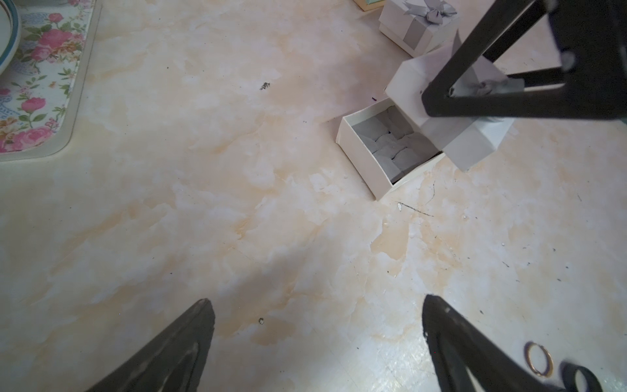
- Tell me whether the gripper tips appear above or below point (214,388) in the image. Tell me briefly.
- The gripper tips appear above point (214,388) in the image.
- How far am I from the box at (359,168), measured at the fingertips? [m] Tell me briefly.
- I estimate 0.14 metres.
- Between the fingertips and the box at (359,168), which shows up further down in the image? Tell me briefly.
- In the image, the fingertips appear further down.
